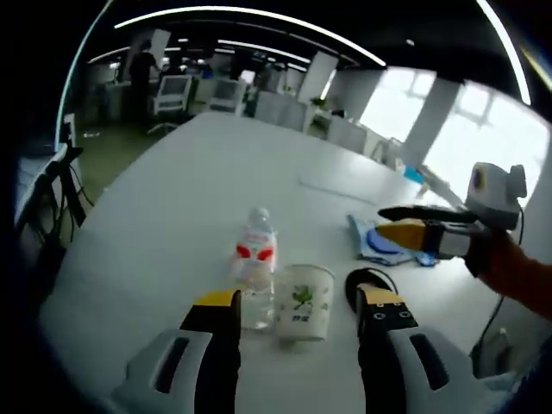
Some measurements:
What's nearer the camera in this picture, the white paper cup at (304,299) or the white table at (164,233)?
The white paper cup.
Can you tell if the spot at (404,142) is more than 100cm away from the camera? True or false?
True.
